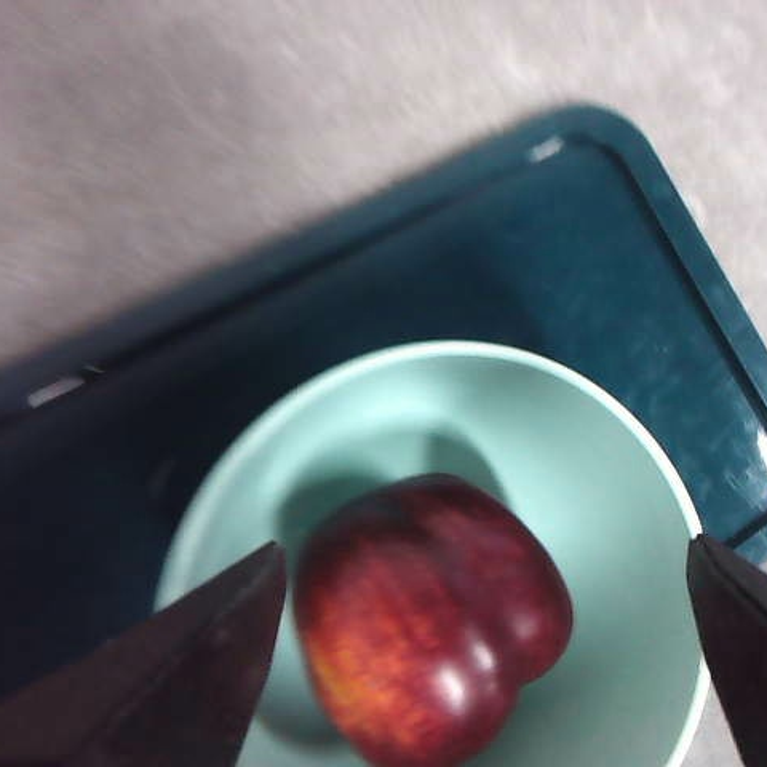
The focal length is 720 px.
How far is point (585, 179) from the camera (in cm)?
24.6
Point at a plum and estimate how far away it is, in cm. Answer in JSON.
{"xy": [432, 615], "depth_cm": 15.9}
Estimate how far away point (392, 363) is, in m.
0.17
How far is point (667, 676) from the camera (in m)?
0.18
